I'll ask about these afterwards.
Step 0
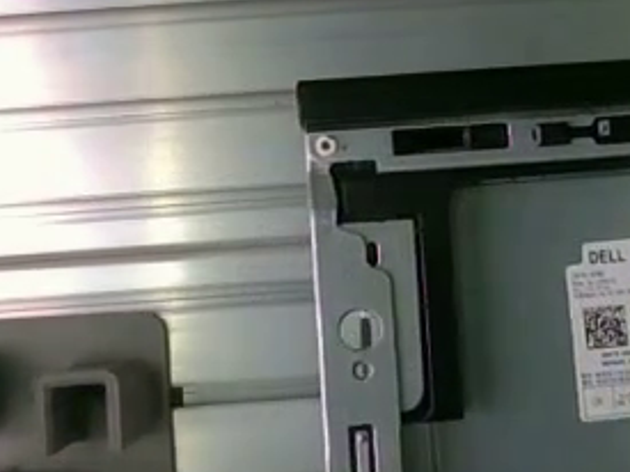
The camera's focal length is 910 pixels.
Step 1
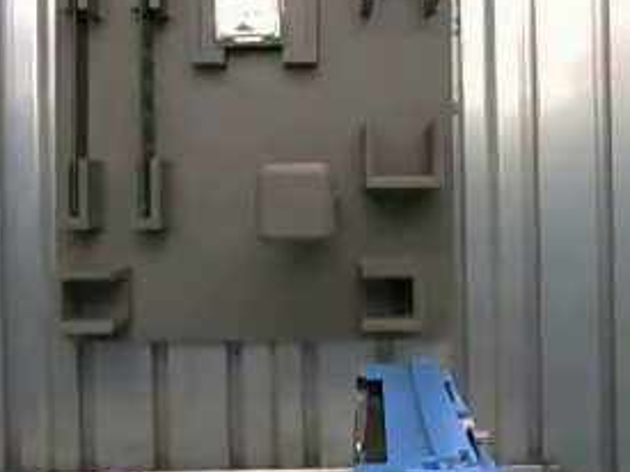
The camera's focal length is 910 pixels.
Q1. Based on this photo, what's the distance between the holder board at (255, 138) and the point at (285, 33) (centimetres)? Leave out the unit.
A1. 5.6

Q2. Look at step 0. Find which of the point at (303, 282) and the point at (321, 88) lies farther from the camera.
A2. point at (303, 282)

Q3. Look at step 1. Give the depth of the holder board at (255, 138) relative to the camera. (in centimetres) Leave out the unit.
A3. 47.2

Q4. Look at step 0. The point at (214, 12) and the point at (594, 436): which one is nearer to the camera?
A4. point at (594, 436)

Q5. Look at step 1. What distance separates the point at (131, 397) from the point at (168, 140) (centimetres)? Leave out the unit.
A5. 13.6

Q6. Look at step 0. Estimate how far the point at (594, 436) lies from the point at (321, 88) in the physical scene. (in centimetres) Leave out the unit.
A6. 10.4

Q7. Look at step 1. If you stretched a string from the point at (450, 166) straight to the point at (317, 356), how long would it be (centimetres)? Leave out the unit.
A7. 12.2

